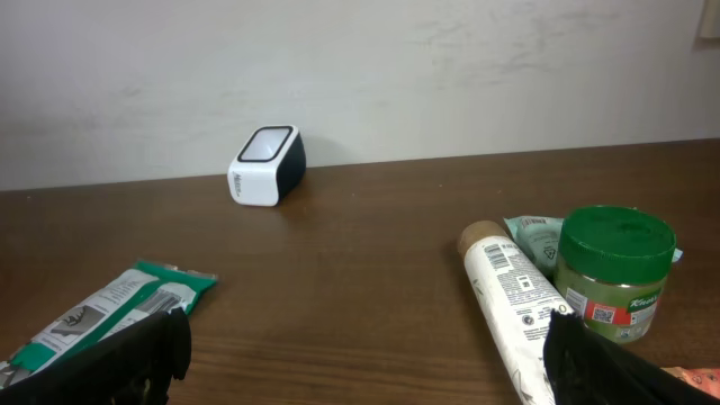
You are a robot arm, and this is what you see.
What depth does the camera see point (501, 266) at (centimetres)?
28.9
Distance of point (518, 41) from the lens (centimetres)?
52.2
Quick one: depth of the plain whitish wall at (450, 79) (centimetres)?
56.1
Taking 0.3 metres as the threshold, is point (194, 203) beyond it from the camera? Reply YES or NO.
YES
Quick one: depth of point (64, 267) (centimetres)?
49.0
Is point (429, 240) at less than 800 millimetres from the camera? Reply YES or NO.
YES
